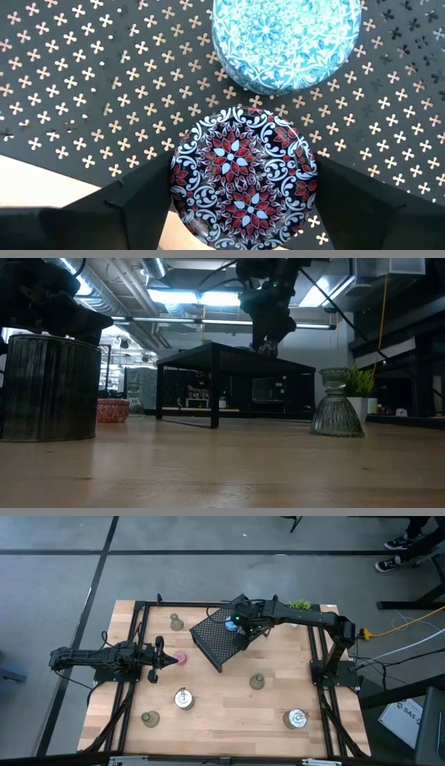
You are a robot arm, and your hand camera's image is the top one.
[request] What translation, sideways and vertical only, points the jaws at the blue patterned cup @ (285,38)? In centimetres, please. Count right and down as positive.
[reply] [+1.6, -5.6]
[request] The blue patterned cup @ (285,38) — depth? In centimetres, please.
[reply] 9.3
